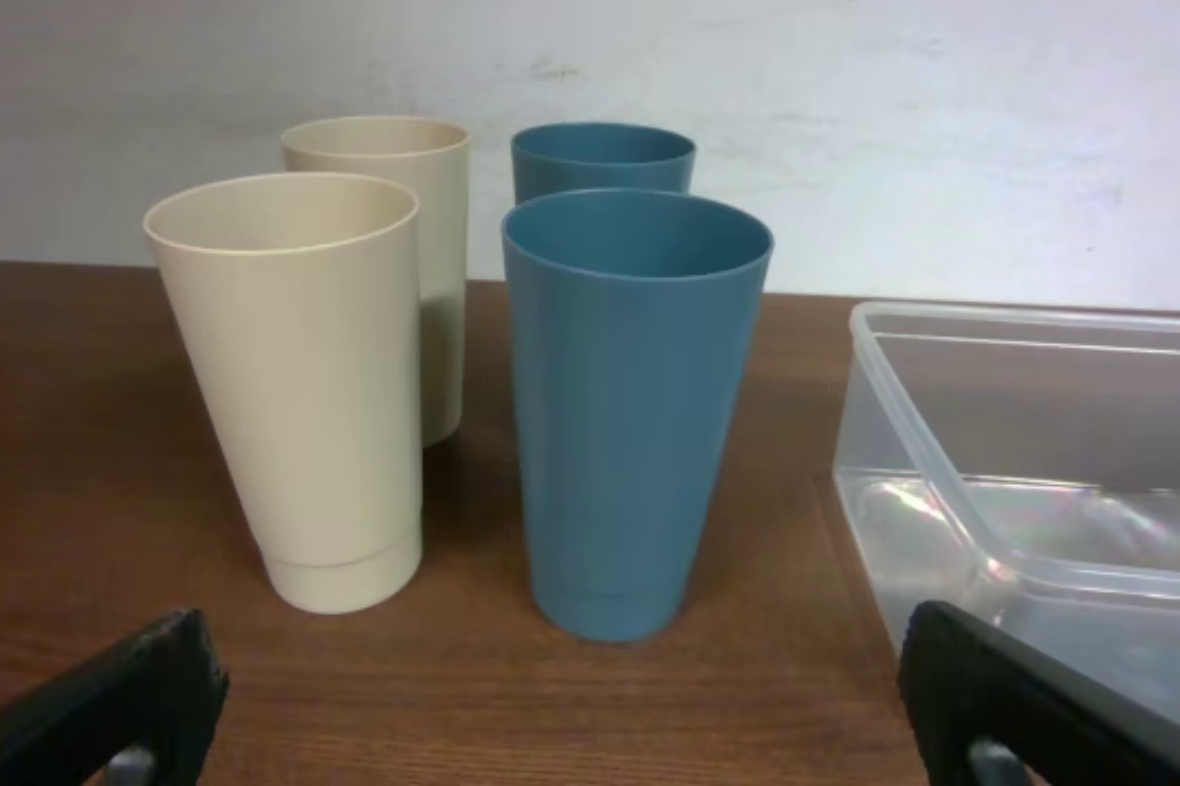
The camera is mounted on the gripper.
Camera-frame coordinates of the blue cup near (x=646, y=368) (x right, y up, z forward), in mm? 24, 7, 217
